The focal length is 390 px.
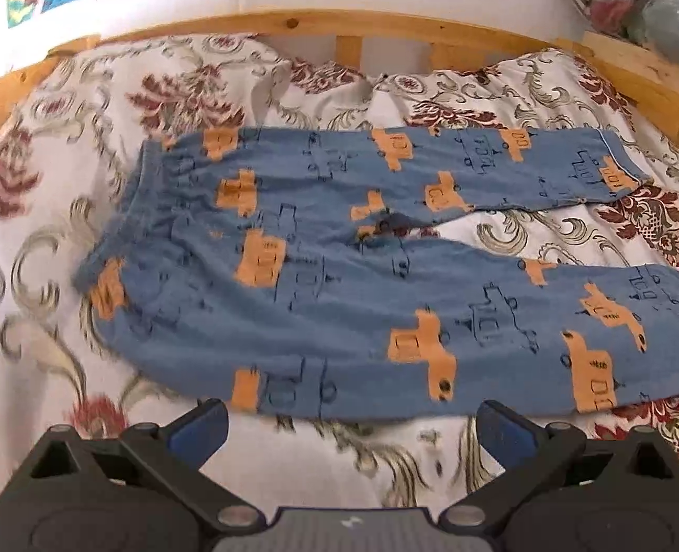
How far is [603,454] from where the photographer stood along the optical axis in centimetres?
6.9

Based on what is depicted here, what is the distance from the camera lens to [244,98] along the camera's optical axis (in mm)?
471

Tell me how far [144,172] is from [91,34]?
0.537 meters

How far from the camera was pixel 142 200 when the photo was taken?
1.032ft

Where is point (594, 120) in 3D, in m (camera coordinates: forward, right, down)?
(0.499, 0.409, -0.264)

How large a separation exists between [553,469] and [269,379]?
0.178 meters

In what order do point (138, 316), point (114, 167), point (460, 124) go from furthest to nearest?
point (460, 124) > point (114, 167) > point (138, 316)

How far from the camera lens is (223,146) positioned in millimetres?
424

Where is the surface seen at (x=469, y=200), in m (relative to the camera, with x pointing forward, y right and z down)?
(0.423, 0.147, -0.088)

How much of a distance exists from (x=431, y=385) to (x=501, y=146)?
0.401 metres

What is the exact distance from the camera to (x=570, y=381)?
0.728 feet

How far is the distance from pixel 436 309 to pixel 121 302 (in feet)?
0.757

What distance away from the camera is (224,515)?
0.056m

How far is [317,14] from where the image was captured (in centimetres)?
60.6

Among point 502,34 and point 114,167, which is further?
point 502,34

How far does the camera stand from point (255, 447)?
0.196 metres

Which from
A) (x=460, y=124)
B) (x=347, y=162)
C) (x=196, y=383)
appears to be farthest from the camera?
(x=460, y=124)

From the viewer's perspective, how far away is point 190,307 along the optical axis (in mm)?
260

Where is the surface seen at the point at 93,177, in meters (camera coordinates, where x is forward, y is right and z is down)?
(0.294, -0.222, -0.093)

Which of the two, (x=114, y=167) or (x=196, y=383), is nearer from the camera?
(x=196, y=383)

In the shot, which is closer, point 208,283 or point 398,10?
point 208,283

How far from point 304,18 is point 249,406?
679mm

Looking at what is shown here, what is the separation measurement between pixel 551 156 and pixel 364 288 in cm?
37.8
